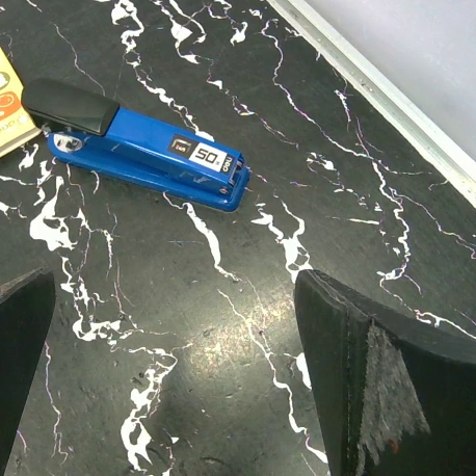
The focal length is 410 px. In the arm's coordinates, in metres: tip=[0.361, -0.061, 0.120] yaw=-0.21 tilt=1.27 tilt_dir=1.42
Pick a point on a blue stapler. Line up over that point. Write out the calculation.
Blue stapler: at (102, 137)
Going straight down, the gripper lands at: (212, 322)
Gap right in the image ≈ -0.058 m
Gap up in the image ≈ 0.104 m
Image right, in the arm's axes = (cos(yaw), sin(yaw)) = (cos(-0.21), sin(-0.21)) = (0.978, -0.208)
Image up, in the arm's axes = (-sin(yaw), cos(yaw)) = (0.208, 0.978)
Move = gap right × image right + gap up × image up = -0.058 × (0.978, -0.208) + 0.104 × (0.208, 0.978) = (-0.035, 0.114) m
Goal = tip + move = (0.361, -0.061) + (-0.035, 0.114) = (0.326, 0.053) m
Distance to move = √((-0.035)² + 0.114²) = 0.119 m
Lined up before the move (within 0.02 m)? 0.119 ≥ 0.02, so no
